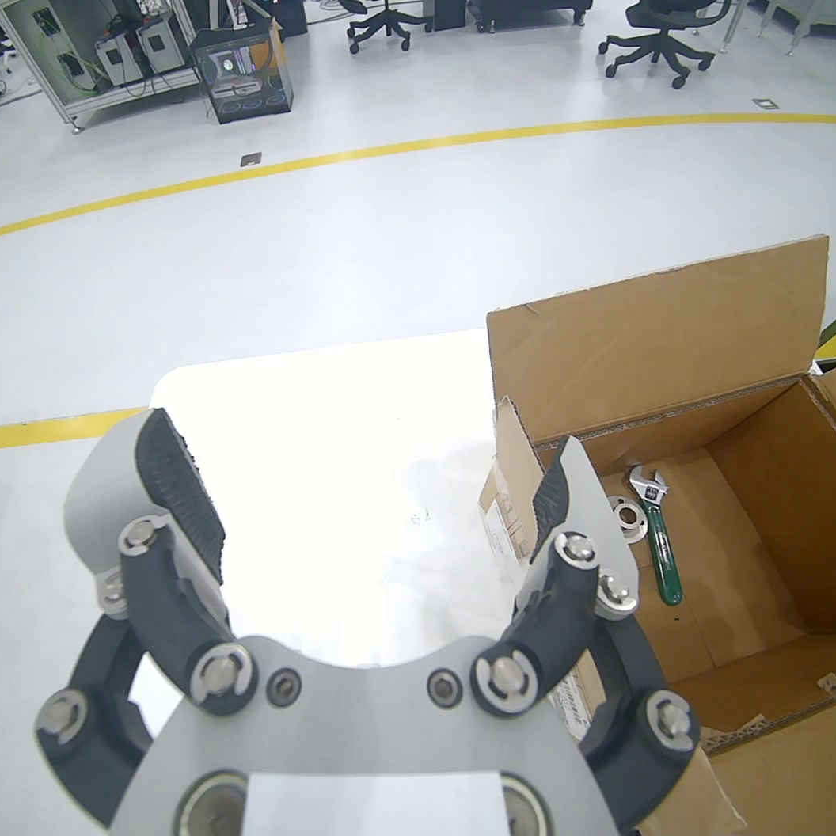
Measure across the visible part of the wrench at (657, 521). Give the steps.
Real span ~ 13.8 cm
Opposite edges: (646, 478), (680, 603)
Span in the image = sqrt((680 - 646)**2 + (603 - 478)**2) = 130 px
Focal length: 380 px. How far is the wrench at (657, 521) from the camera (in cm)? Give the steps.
Distance from the camera = focal length * real span / span in the image = 380 * 13.8 / 130 = 40.3 cm
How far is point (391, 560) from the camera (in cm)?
44.8
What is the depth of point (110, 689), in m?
0.070
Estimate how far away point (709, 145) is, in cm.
174.4
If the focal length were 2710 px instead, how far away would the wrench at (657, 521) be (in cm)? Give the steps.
Distance from the camera = focal length * real span / span in the image = 2710 * 13.8 / 130 = 287.7 cm
